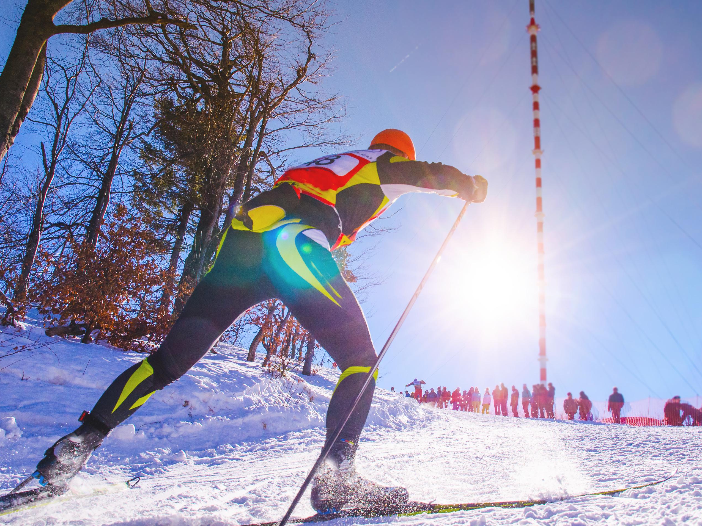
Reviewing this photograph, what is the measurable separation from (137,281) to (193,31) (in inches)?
203

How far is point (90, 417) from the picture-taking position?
1826 mm

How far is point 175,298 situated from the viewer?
816 centimetres

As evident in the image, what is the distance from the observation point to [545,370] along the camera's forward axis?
16195 mm

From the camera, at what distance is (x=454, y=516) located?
135 cm

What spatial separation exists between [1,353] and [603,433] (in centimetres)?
633

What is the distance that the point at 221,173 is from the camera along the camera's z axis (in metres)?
10.1

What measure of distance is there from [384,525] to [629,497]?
0.87 meters

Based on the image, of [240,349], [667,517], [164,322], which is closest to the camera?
[667,517]

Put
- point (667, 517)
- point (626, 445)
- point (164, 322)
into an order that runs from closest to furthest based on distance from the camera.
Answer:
point (667, 517) → point (626, 445) → point (164, 322)

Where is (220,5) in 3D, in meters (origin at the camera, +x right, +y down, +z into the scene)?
(-2.20, -4.45, 7.54)

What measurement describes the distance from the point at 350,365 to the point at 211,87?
34.2ft

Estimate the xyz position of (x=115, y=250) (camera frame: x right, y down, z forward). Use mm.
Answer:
(-3680, -197, 7171)

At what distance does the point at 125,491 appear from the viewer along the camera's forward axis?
212 cm

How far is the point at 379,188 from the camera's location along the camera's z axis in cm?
208

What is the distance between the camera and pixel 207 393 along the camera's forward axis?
5.12m

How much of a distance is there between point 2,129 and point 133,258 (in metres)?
2.39

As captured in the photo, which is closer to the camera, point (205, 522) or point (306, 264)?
point (205, 522)

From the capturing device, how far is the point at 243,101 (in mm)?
10610

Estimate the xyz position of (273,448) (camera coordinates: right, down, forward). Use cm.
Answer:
(-70, 171, 405)

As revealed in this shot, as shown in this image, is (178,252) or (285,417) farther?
(178,252)

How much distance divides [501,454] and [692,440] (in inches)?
83.9

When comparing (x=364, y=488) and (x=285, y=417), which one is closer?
(x=364, y=488)
